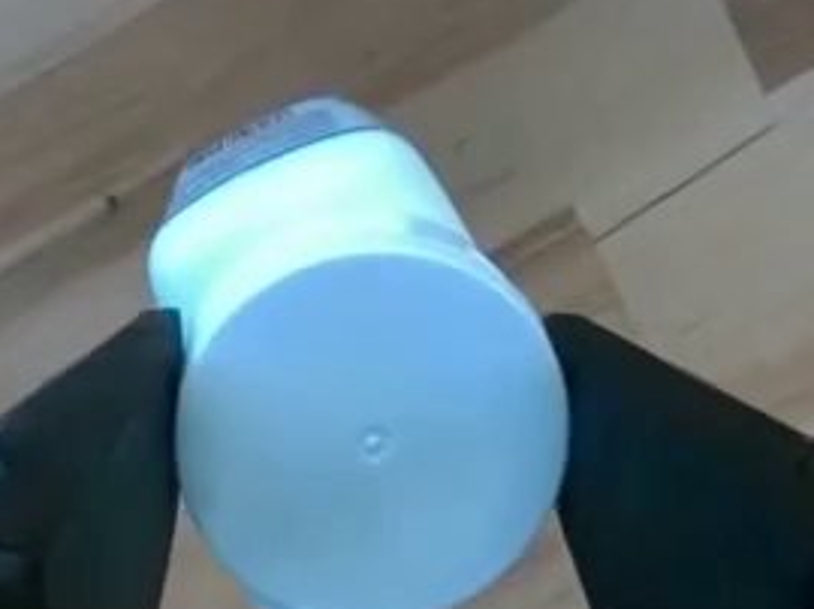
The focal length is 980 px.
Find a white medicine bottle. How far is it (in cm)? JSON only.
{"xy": [357, 408], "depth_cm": 9.2}
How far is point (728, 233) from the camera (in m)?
0.18
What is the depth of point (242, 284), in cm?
9.4
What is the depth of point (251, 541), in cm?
9.3
